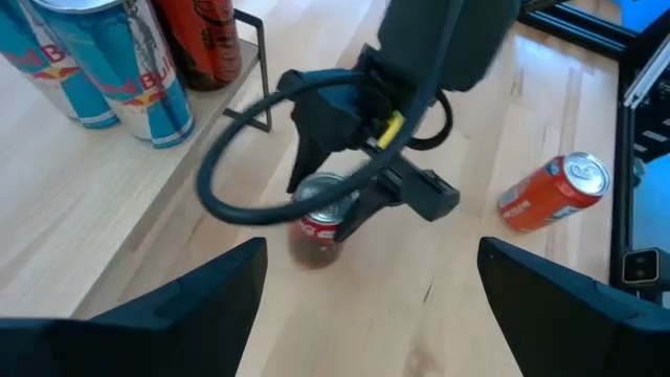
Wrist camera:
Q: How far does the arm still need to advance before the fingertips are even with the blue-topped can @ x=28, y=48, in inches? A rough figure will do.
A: 5 in
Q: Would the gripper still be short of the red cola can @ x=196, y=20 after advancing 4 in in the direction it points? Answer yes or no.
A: yes
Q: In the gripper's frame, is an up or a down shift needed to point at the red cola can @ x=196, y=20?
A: up
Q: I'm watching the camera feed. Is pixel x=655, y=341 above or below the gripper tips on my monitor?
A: below
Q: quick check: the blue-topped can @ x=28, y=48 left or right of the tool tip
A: left
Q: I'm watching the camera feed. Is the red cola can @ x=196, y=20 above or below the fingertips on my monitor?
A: above
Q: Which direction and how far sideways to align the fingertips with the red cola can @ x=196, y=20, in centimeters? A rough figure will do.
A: left by 11 cm
